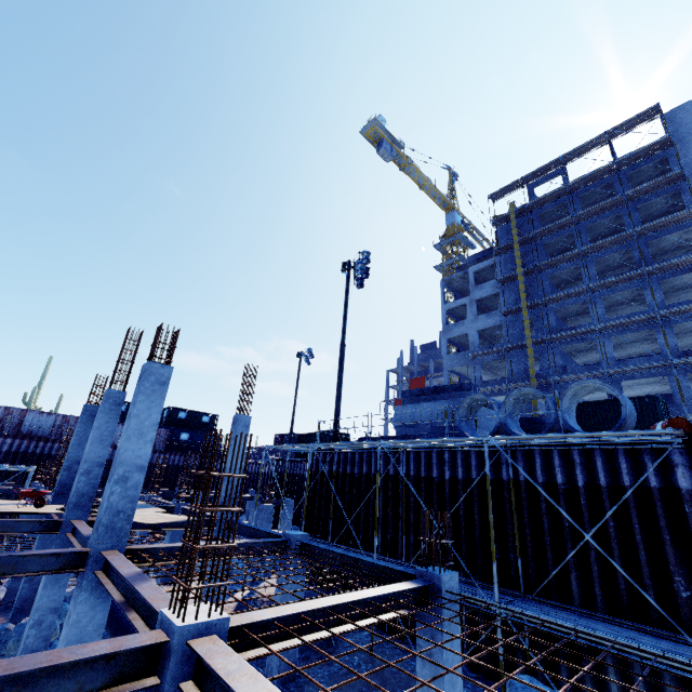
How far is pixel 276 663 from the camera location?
30.2 ft

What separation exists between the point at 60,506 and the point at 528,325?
35.7 metres

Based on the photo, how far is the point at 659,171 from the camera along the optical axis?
109 ft

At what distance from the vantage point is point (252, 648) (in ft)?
14.4

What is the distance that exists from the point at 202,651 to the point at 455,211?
6994 centimetres

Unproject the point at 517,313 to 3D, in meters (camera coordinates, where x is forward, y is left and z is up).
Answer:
(37.03, -18.34, 3.53)

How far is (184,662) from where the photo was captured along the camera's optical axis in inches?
143

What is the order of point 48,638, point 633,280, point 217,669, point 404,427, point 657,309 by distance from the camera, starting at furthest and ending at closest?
point 633,280
point 657,309
point 404,427
point 48,638
point 217,669

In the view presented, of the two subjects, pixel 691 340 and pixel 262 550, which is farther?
pixel 691 340

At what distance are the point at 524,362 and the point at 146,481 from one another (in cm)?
3895

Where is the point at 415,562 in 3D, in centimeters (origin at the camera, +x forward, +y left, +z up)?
(1195, -241, -748)

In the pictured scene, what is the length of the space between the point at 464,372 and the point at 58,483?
130 ft

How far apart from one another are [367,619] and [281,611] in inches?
69.5

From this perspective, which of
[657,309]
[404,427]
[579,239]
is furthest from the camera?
[579,239]

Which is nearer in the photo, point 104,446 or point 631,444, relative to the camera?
point 631,444

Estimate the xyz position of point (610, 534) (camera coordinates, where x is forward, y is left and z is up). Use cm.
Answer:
(845, -645, -461)

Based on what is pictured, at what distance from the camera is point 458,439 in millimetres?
10328

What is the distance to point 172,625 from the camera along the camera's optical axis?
375 cm

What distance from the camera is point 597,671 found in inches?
315

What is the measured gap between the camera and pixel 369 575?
824 centimetres

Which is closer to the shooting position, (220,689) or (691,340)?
(220,689)

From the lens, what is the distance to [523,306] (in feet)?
112

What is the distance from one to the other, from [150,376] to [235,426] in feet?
23.4
